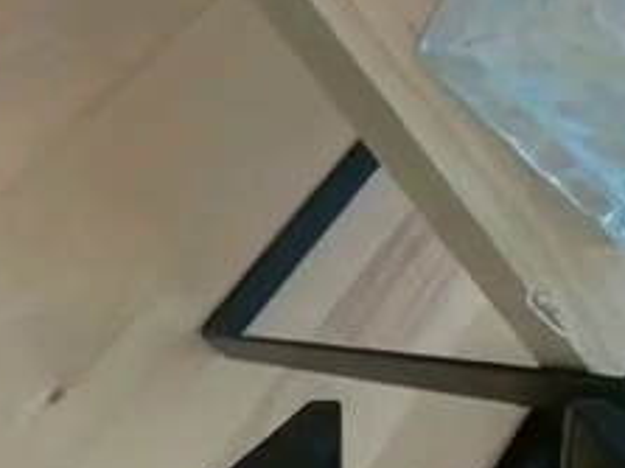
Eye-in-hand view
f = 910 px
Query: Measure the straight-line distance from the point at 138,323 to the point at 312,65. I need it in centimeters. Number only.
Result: 14.4
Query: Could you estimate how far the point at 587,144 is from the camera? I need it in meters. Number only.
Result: 0.125
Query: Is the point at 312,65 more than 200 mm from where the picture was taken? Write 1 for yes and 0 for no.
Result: 0
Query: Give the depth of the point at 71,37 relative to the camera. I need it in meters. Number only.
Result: 0.246
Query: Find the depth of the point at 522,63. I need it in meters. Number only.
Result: 0.118
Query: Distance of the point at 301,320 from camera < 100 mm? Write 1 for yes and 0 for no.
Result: 0
